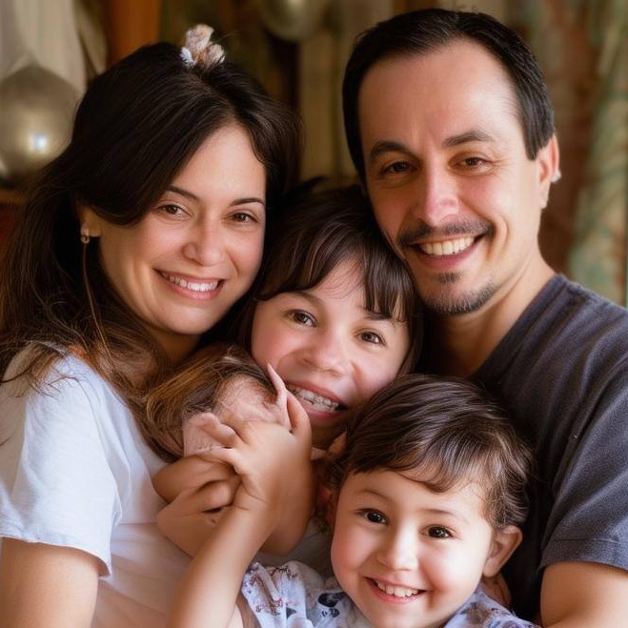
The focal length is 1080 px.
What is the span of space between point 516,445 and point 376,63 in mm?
638

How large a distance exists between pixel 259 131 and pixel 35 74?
1232 mm

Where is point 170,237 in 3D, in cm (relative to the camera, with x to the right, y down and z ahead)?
(-20, -10, 150)

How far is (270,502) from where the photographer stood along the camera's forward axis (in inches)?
52.1

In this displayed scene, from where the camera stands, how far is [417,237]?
1568mm

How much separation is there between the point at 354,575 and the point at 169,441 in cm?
30

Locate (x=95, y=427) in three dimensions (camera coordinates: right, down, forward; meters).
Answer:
(-0.27, 0.14, 1.34)

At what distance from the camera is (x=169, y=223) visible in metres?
1.50

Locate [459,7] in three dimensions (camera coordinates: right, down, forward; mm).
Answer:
(232, -486, 1727)

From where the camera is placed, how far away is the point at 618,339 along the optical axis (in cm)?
139

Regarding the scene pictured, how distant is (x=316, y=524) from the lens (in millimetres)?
1479

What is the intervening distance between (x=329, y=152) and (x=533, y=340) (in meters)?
3.13

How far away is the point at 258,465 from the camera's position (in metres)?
1.33

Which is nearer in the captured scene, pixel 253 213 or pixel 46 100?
pixel 253 213

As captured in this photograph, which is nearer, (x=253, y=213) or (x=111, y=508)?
(x=111, y=508)

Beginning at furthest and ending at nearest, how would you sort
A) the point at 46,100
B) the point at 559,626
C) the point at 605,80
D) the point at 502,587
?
the point at 605,80, the point at 46,100, the point at 502,587, the point at 559,626

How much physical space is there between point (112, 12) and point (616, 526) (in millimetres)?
2448

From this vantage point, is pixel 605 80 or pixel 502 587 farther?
pixel 605 80

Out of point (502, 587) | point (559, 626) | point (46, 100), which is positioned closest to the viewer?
point (559, 626)

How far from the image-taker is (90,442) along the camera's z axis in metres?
1.31

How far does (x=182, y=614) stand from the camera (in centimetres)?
124

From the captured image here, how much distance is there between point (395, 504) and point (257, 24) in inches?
140

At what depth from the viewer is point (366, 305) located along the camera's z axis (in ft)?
5.07
